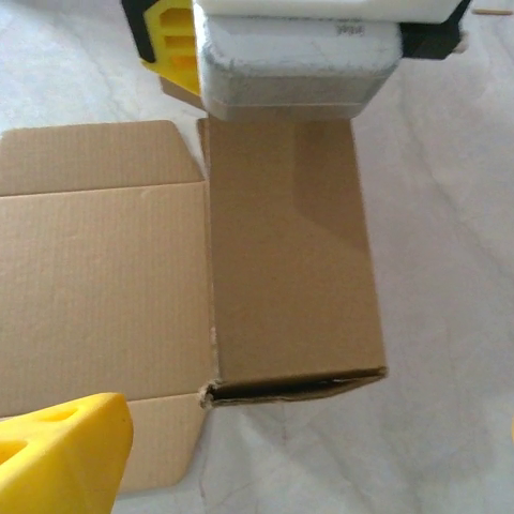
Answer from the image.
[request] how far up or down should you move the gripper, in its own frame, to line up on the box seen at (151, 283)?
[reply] 2.4 inches down.
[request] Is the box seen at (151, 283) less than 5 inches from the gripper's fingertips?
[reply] No.
